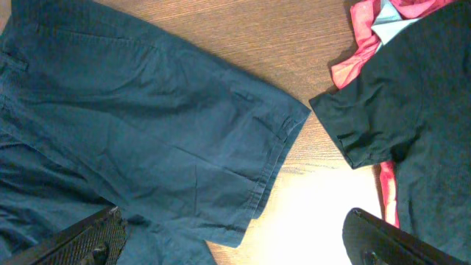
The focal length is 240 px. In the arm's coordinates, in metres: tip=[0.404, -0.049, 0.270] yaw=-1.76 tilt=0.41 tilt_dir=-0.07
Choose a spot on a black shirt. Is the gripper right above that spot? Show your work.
Black shirt: pixel (412, 87)
Spot straight below the gripper: (243, 151)
Gap right in the image ≈ 0.241 m
Gap up in the image ≈ 0.094 m
Image right, in the arm's axes = (cos(yaw), sin(yaw)) = (cos(-1.76), sin(-1.76)) = (-0.188, -0.982)
Image up, in the arm's axes = (-sin(yaw), cos(yaw)) = (0.982, -0.188)
Move = gap right * image right + gap up * image up = 0.241 * (-0.188, -0.982) + 0.094 * (0.982, -0.188) = (0.047, -0.254) m
Target = tip + move = (0.404, -0.049) + (0.047, -0.254) = (0.451, -0.303) m
Distance to move = sqrt(0.047^2 + (-0.254)^2) = 0.258 m
Lined up (within 0.02 m)? 0.258 >= 0.02, so no
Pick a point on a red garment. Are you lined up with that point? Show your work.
Red garment: pixel (365, 44)
Spot straight below the gripper: (243, 151)
Gap right in the image ≈ 0.175 m
Gap up in the image ≈ 0.158 m
Image right, in the arm's axes = (cos(yaw), sin(yaw)) = (cos(-1.76), sin(-1.76)) = (-0.188, -0.982)
Image up, in the arm's axes = (-sin(yaw), cos(yaw)) = (0.982, -0.188)
Move = gap right * image right + gap up * image up = 0.175 * (-0.188, -0.982) + 0.158 * (0.982, -0.188) = (0.122, -0.202) m
Target = tip + move = (0.404, -0.049) + (0.122, -0.202) = (0.526, -0.251) m
Distance to move = sqrt(0.122^2 + (-0.202)^2) = 0.236 m
Lined up (within 0.02 m)? 0.236 >= 0.02, so no
